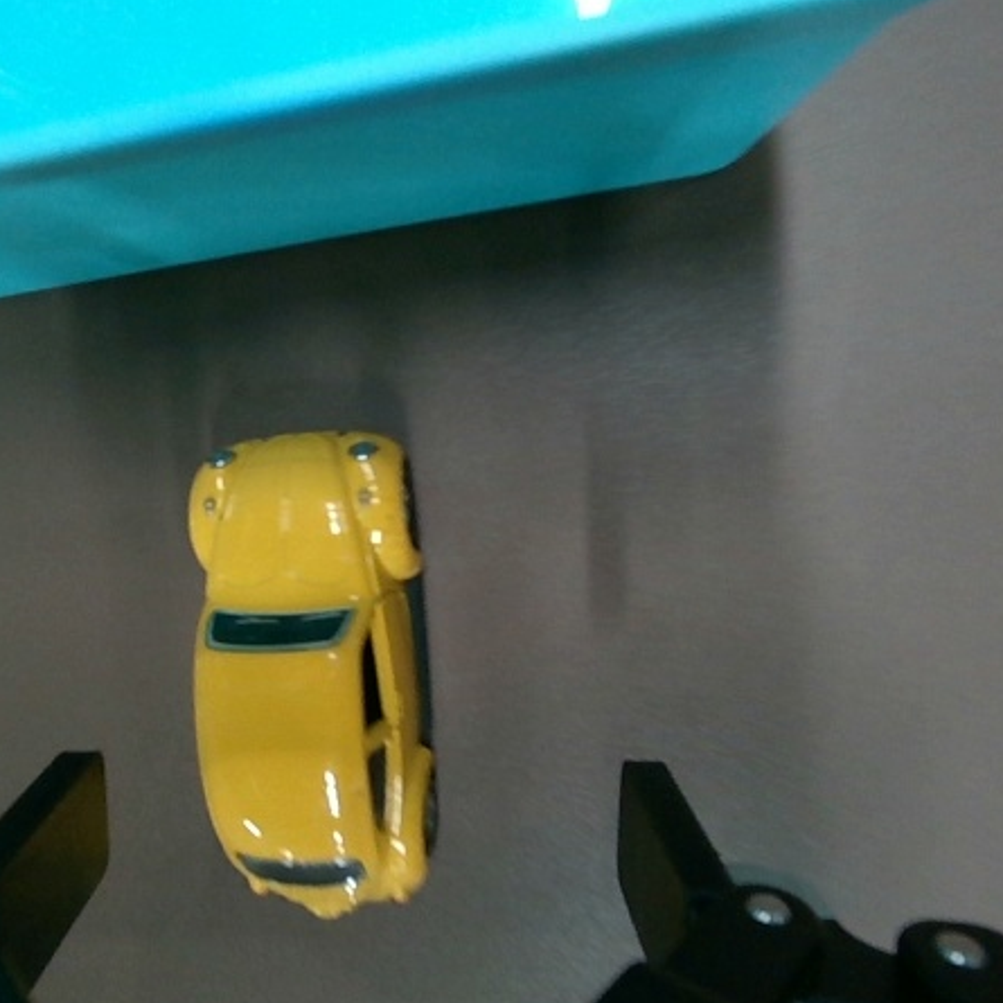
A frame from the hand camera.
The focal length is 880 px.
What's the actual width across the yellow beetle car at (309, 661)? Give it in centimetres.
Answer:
5.0 centimetres, roughly.
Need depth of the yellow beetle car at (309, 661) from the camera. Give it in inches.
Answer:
That's 6.6 inches.
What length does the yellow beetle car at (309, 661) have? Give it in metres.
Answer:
Estimated 0.102 metres.
